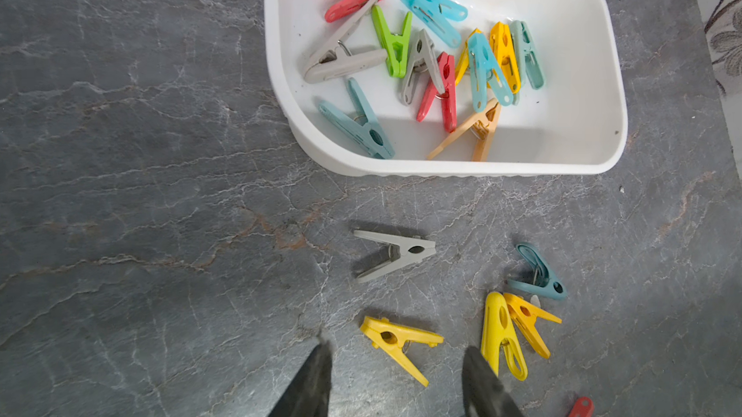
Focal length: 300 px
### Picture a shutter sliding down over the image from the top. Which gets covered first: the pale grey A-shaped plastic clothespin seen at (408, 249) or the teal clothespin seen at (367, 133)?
the teal clothespin

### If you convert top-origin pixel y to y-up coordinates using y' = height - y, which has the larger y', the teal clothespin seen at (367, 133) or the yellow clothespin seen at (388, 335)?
the teal clothespin

